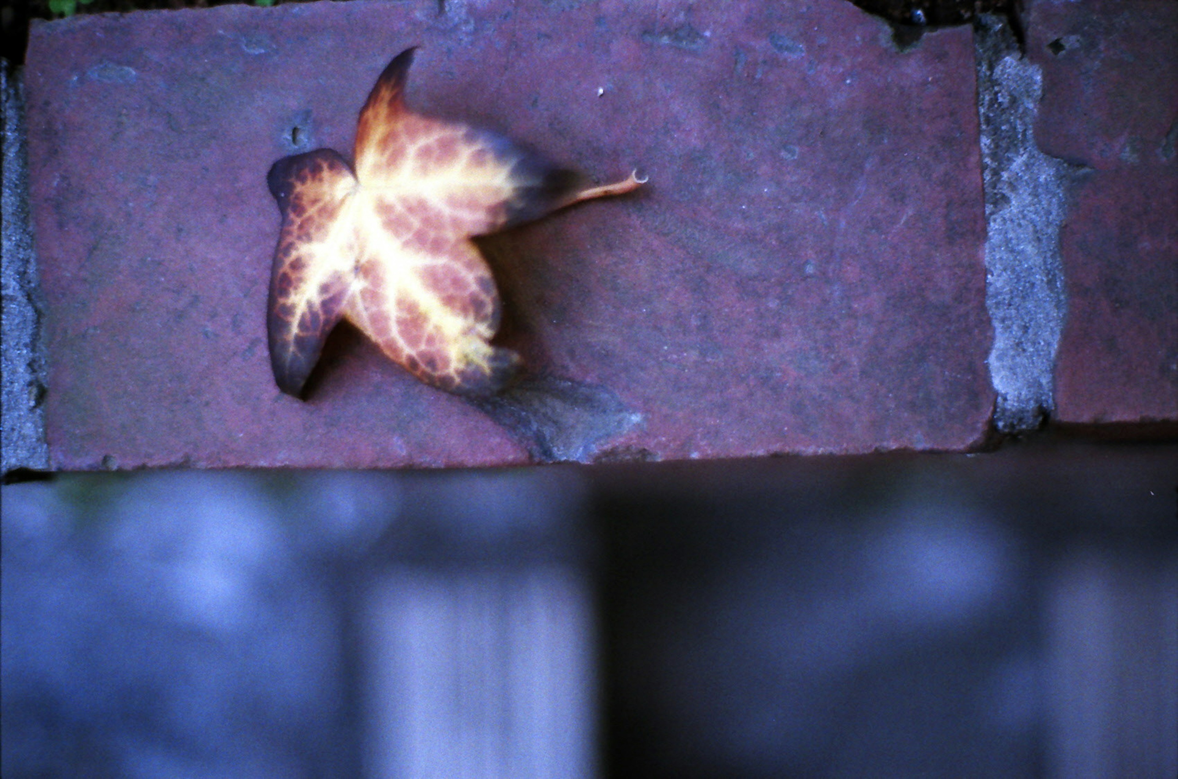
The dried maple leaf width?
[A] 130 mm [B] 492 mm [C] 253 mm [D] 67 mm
[D] 67 mm
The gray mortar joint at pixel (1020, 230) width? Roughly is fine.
15 mm.
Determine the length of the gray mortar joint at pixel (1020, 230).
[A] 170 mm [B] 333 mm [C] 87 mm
[C] 87 mm
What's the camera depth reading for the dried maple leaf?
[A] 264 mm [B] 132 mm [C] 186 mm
[C] 186 mm
